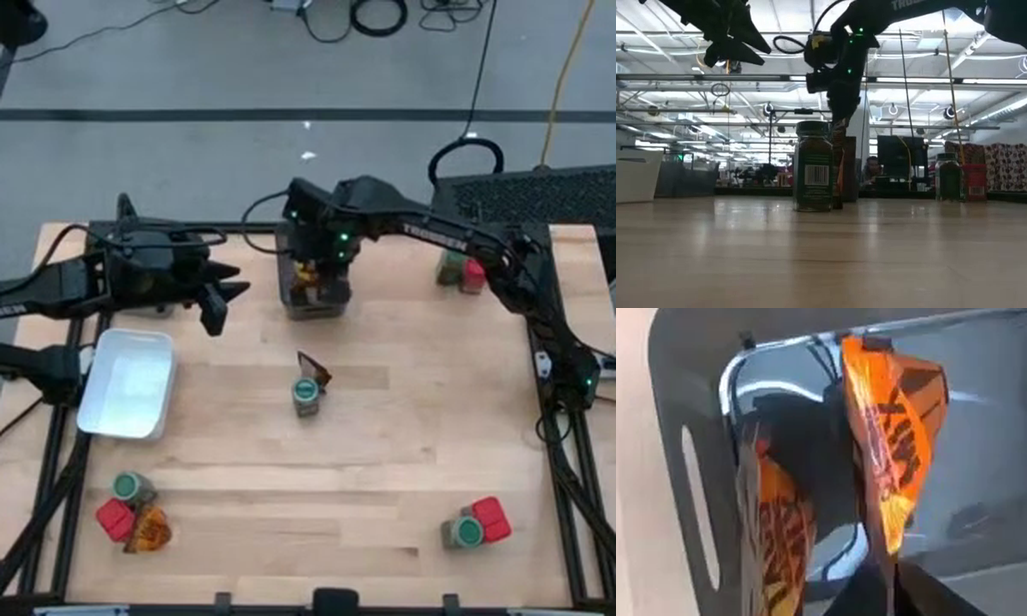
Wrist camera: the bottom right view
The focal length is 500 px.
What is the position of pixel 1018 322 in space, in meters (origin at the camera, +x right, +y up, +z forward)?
(0.091, 0.064, 0.232)

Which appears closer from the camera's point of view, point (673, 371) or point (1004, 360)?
point (673, 371)

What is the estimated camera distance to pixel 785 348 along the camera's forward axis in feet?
0.729

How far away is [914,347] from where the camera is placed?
229 millimetres

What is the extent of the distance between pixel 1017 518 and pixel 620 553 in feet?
0.617

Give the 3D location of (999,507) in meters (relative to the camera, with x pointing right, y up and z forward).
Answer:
(0.086, -0.022, 0.238)

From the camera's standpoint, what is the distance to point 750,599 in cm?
14.1

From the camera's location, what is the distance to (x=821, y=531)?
23.0 cm

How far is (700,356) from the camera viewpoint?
5.96 inches

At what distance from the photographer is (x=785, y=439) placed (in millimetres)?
226

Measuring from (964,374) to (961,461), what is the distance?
0.040 meters

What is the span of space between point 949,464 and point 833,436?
0.057 meters

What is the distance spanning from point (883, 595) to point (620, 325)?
18.5 cm

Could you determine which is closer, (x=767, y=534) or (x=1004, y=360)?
(x=767, y=534)

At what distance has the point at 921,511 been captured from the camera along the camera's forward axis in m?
0.235

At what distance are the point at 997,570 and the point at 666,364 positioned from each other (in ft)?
0.585

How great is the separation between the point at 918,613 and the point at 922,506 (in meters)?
0.161

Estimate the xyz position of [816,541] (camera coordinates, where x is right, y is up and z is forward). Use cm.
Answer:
(-0.2, -3.7, 23.1)

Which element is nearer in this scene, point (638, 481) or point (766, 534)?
point (766, 534)

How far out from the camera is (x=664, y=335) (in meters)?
0.144

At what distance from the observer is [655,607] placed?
9.02 inches
